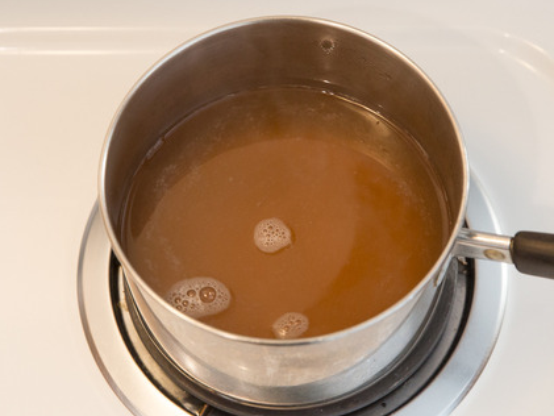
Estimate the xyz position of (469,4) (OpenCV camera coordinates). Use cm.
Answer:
(14, -15, 61)

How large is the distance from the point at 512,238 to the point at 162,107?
0.25 metres

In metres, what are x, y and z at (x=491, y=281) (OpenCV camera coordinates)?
(0.14, 0.05, 0.54)

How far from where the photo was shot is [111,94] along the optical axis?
60 centimetres

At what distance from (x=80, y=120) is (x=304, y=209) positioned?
0.17 metres

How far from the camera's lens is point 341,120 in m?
0.60

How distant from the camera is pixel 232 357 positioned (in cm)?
46

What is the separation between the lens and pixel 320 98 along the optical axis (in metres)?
0.60

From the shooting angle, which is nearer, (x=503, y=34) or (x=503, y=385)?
(x=503, y=385)

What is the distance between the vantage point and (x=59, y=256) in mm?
552

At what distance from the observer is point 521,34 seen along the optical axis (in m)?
0.60

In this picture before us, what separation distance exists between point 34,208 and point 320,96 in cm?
21

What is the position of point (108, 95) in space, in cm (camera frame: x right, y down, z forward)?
(-12, -8, 60)

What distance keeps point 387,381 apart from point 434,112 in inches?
6.7

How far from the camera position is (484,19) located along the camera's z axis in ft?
2.00

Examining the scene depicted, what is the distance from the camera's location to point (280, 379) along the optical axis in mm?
487

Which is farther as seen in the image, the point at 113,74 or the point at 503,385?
the point at 113,74

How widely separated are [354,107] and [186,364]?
219 millimetres

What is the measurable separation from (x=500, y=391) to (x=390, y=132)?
7.6 inches

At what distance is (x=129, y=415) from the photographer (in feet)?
1.67
